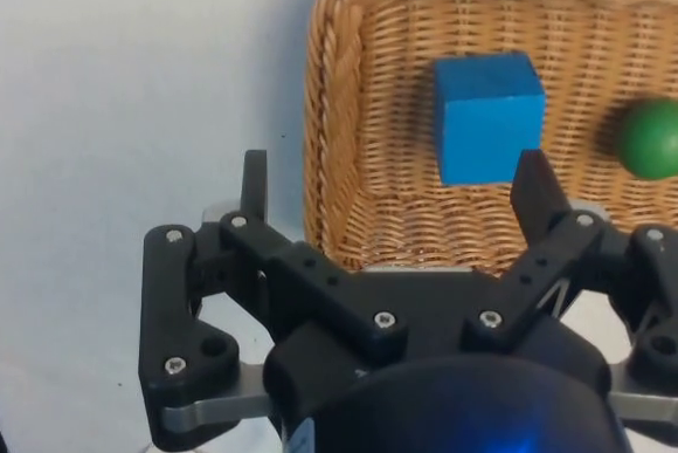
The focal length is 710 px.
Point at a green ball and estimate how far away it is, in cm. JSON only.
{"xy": [648, 137], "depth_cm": 38.4}
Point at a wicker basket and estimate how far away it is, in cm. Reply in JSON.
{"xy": [329, 111], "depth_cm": 35.4}
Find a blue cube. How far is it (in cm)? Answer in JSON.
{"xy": [490, 116], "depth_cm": 35.4}
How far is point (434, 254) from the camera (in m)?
0.439
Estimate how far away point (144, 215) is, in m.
0.482
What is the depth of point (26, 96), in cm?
42.4
